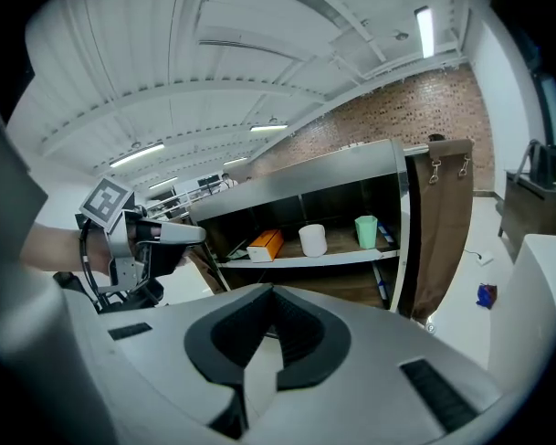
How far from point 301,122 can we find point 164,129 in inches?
139.28

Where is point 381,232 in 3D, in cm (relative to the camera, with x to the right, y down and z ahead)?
(38.5, 4.0, 44.6)

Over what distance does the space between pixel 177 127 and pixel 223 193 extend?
3297 millimetres

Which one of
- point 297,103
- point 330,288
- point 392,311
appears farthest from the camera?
point 297,103

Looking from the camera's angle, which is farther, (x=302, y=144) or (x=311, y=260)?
(x=302, y=144)

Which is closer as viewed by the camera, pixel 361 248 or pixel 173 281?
pixel 361 248

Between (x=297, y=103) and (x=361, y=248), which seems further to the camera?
(x=297, y=103)

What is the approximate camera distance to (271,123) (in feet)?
10.645

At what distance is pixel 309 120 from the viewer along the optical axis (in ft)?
10.798

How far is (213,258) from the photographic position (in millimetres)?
605

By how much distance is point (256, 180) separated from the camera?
372 millimetres

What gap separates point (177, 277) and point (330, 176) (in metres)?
3.049

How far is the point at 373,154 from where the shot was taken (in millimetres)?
256

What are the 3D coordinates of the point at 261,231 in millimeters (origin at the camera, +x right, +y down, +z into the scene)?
(-110, 62, 918)

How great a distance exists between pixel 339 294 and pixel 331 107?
4.041 meters

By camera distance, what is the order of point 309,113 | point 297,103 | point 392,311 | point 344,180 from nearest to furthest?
point 344,180
point 392,311
point 297,103
point 309,113

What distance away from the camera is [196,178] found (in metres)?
4.942

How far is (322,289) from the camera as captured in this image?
66.9cm

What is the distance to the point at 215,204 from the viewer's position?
0.455m

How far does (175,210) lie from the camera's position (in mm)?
4421

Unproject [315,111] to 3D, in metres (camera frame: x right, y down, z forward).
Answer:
(1.028, -3.029, 3.054)

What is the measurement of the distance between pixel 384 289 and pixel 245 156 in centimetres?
603.6

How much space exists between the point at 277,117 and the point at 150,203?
17.576 feet
